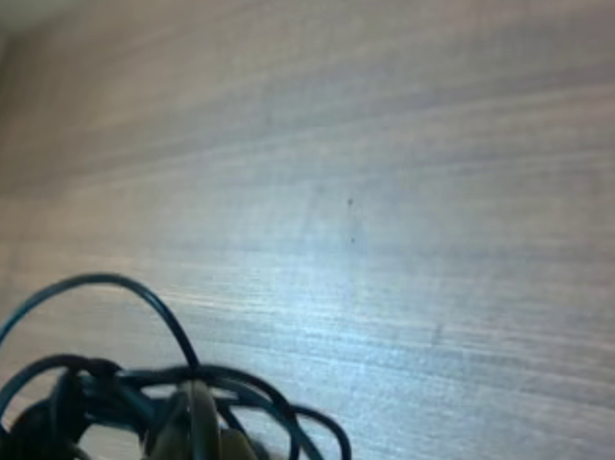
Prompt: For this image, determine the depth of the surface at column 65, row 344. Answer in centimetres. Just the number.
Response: 52.6

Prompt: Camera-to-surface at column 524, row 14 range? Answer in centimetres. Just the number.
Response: 40.4

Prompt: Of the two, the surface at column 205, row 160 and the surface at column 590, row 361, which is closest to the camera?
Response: surface at column 590, row 361

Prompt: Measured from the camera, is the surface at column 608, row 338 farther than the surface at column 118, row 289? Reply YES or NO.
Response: NO

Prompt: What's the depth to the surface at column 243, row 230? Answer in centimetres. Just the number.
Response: 46.1

